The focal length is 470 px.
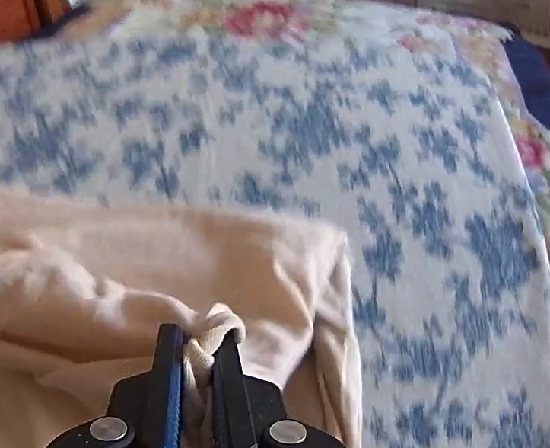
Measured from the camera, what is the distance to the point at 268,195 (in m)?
0.304

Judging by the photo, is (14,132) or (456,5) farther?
(456,5)

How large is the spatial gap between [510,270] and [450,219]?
5.3cm

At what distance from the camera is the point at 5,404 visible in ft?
0.471

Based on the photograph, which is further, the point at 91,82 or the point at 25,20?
the point at 25,20

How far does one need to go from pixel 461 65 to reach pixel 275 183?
11.12 inches

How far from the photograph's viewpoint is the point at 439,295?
0.246 meters

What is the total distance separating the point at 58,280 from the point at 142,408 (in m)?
0.109

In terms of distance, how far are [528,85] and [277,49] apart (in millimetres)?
848

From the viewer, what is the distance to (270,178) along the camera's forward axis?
0.317 m

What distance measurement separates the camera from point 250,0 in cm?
138.3

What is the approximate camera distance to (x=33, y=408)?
0.474 feet

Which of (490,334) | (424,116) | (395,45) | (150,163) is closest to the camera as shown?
(490,334)

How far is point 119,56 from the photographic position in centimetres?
48.4

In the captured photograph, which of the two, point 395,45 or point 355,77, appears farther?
point 395,45

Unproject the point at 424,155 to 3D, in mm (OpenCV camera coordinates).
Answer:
(114, -50, 339)

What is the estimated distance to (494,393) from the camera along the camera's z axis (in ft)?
0.661

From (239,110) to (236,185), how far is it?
10.0 centimetres

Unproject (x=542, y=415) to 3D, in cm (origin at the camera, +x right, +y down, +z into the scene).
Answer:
(13.5, 9.1, 18.9)

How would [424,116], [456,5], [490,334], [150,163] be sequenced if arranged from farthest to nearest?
[456,5] > [424,116] > [150,163] > [490,334]

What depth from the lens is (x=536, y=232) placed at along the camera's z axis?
27.7 cm

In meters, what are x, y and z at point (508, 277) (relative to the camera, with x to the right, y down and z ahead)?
(0.139, 0.031, 0.252)

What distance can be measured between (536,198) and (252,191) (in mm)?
613
